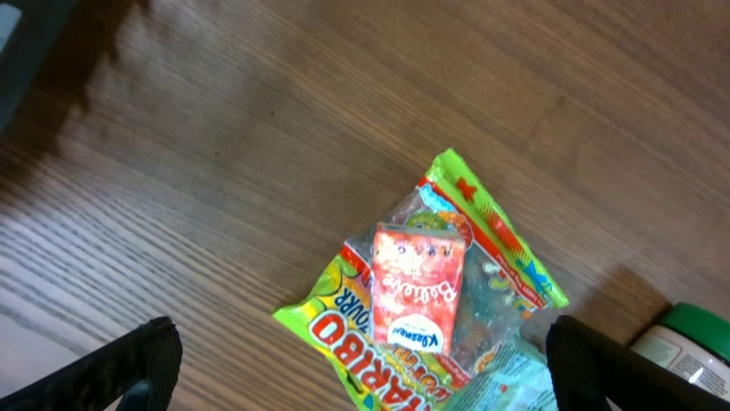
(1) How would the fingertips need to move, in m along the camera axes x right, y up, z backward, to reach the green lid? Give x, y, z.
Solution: (0.233, -0.049, -0.157)
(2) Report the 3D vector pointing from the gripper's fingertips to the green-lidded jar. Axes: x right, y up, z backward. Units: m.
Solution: (0.219, -0.061, -0.157)
